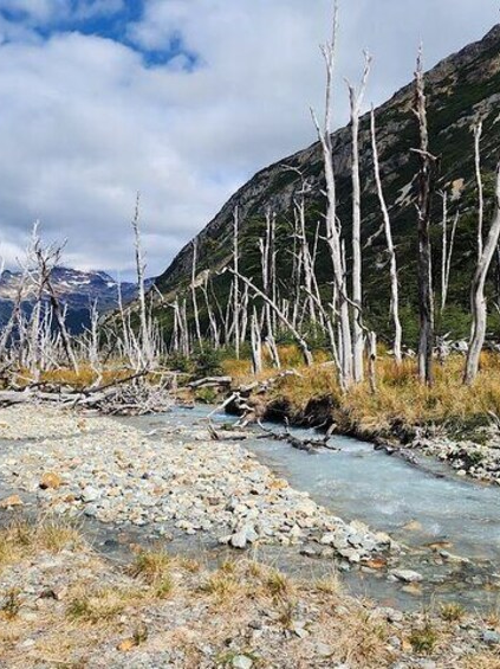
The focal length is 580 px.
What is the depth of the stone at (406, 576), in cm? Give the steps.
Opposite edges: (390, 574), (423, 577)
True size ≈ 36.0 cm
Apparent size = √((423 - 390)² + (577 - 574)²) = 33 px
Distance = focal length × true size / apparent size = 580 × 36.0 / 33 = 632.7 cm
